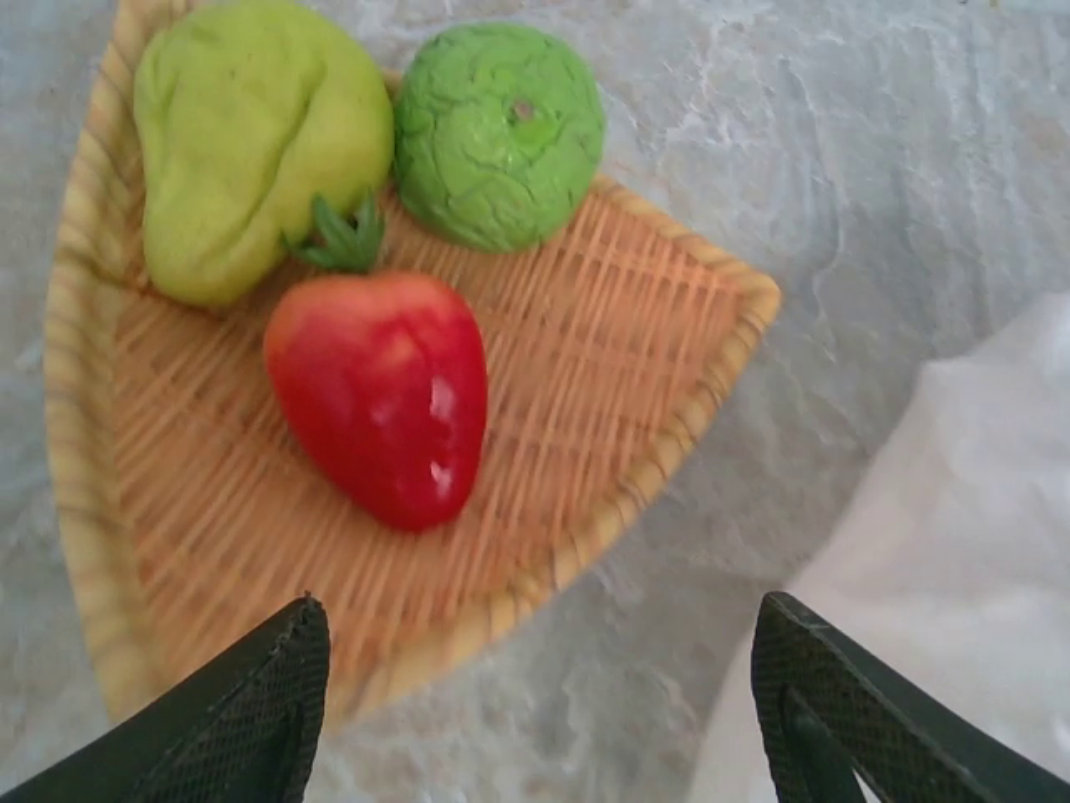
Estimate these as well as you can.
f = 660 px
is the glossy red strawberry at (382, 420) thinner than 30 mm across
No.
Which one is less deep in the scene, the glossy red strawberry at (382, 420) or the tan woven plate at (652, 333)?
The glossy red strawberry.
